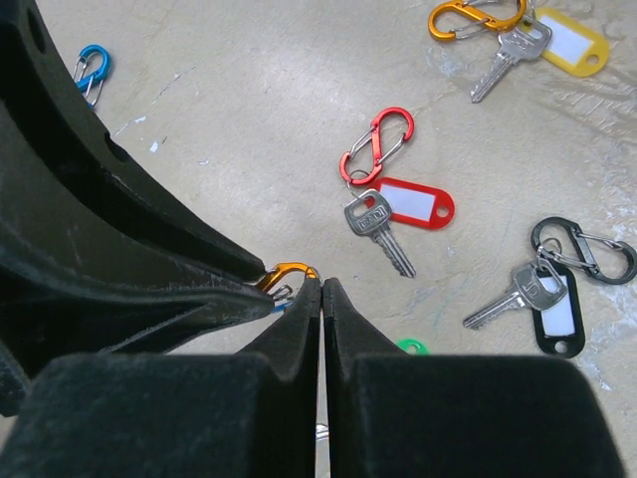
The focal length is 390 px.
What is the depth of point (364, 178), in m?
0.22
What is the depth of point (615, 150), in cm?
20.0
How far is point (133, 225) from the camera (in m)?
0.11
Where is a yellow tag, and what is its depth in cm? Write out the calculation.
Position in the image: (578, 49)
Endpoints: (555, 64), (578, 23)
Apparent size = √((578 − 555)² + (64 − 23)²) = 47 px
Real size ≈ 2.4 cm
Depth = focal length × real size / apparent size = 390 × 2.4 / 47 = 19.9 cm
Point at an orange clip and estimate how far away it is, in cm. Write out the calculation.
Position in the image: (483, 19)
Endpoints: (429, 20), (520, 20)
Apparent size = 520 − 429 = 91 px
Real size ≈ 4.8 cm
Depth = focal length × real size / apparent size = 390 × 4.8 / 91 = 20.6 cm
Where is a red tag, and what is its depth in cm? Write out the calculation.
Position in the image: (421, 206)
Endpoints: (385, 197), (454, 213)
Apparent size = √((454 − 385)² + (213 − 197)²) = 71 px
Real size ≈ 3.8 cm
Depth = focal length × real size / apparent size = 390 × 3.8 / 71 = 20.9 cm
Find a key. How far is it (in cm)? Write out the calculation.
Position in the image: (372, 223)
Endpoints: (359, 195), (396, 269)
Apparent size = √((396 − 359)² + (269 − 195)²) = 83 px
Real size ≈ 4.5 cm
Depth = focal length × real size / apparent size = 390 × 4.5 / 83 = 21.1 cm
